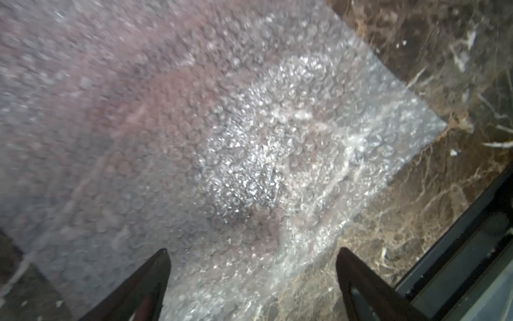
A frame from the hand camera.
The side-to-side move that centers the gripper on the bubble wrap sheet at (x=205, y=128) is 39mm left.
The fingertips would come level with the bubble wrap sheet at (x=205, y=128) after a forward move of 84mm.
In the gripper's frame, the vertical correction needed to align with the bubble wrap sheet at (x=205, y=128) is 38mm up.
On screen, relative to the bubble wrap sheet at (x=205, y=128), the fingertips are lower.
